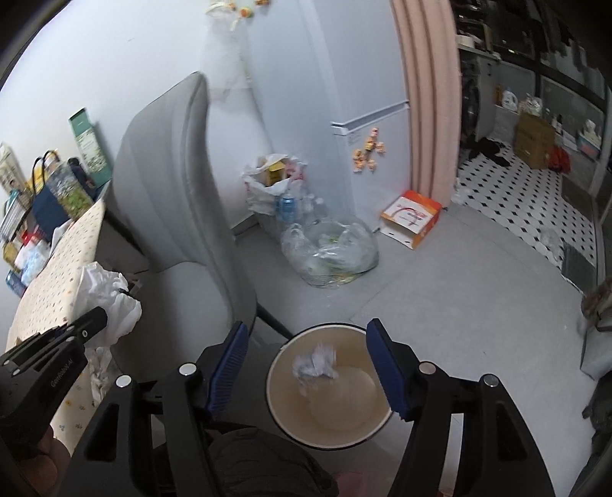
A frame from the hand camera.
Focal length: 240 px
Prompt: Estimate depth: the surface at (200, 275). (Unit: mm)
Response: It's roughly 579 mm from the lens.

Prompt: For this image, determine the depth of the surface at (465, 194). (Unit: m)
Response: It's 1.137 m away.

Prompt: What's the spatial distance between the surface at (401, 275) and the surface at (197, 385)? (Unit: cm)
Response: The distance is about 96.8 cm.

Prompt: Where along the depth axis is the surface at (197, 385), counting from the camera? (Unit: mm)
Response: Around 68 mm.

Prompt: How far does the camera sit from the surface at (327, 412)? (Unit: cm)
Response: Around 51.1 cm.

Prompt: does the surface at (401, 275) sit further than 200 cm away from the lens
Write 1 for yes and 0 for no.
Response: 0

